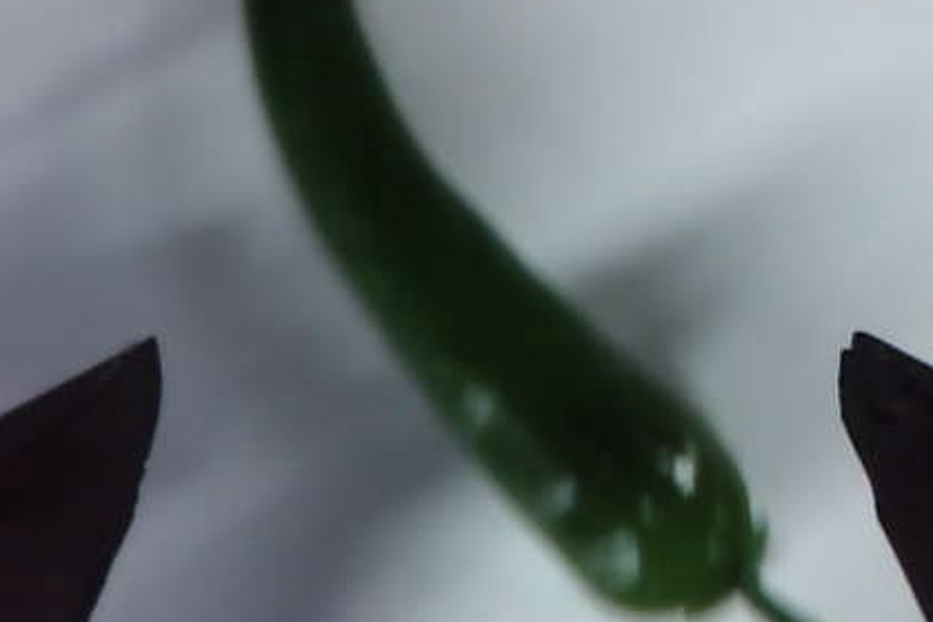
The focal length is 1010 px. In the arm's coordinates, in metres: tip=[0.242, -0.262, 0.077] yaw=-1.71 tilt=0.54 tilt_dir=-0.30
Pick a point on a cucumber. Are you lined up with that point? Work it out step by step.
Cucumber: pixel (469, 278)
Where the gripper would land: (488, 367)
Offset right in the picture ≈ -0.003 m
Offset up in the picture ≈ 0.015 m
Picture right, in the arm's axes = (cos(yaw), sin(yaw)) = (cos(-1.71), sin(-1.71)) = (-0.139, -0.990)
Picture up, in the arm's axes = (-sin(yaw), cos(yaw)) = (0.990, -0.139)
Move = offset right · picture right + offset up · picture up = -0.003 · (-0.139, -0.990) + 0.015 · (0.990, -0.139) = (0.015, 0.001) m
Target = tip + move = (0.242, -0.262) + (0.015, 0.001) = (0.257, -0.261) m
Length of the move = √(0.015² + 0.001²) = 0.015 m
Lined up (within 0.02 m)? 0.015 < 0.02, so yes
